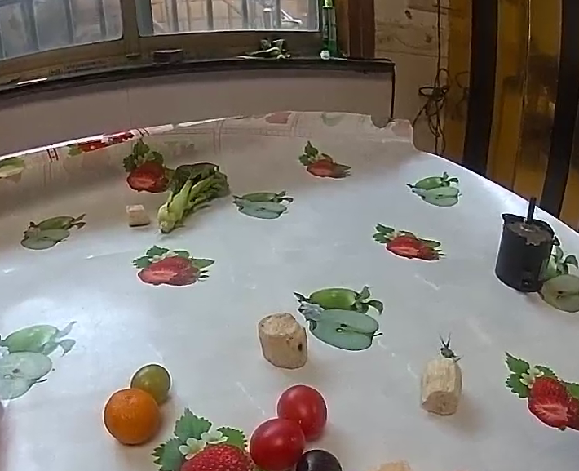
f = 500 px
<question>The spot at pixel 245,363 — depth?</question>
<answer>about 36.0 centimetres</answer>
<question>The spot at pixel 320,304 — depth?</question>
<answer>about 43.9 centimetres</answer>
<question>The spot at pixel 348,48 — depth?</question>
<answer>about 148.1 centimetres</answer>
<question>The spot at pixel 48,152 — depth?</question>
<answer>about 58.4 centimetres</answer>
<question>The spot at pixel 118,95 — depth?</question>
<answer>about 131.6 centimetres</answer>
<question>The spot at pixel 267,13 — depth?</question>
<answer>about 159.2 centimetres</answer>
